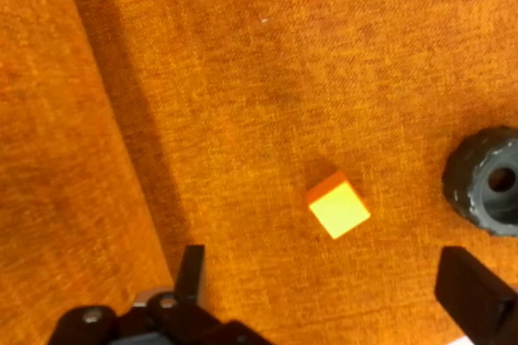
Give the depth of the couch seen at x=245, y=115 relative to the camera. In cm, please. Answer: 24.8 cm
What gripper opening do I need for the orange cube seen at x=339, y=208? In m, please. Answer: 0.026 m
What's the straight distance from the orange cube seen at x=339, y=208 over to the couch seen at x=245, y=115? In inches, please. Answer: 3.0 in
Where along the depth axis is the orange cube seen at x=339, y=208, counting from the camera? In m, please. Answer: 0.235 m
